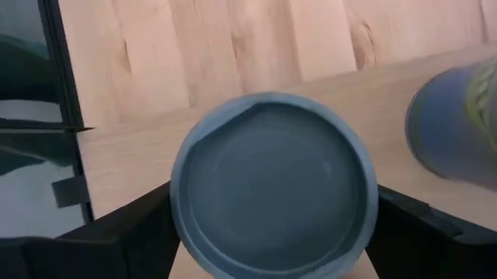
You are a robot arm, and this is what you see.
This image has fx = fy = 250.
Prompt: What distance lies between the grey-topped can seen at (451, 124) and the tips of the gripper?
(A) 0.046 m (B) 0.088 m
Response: (B)

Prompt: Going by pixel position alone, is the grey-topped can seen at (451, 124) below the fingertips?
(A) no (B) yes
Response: (A)

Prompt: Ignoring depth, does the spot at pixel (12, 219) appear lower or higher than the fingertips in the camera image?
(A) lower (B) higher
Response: (A)

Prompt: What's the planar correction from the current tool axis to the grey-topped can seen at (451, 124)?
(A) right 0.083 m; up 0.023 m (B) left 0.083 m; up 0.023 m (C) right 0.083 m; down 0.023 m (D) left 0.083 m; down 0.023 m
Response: (A)

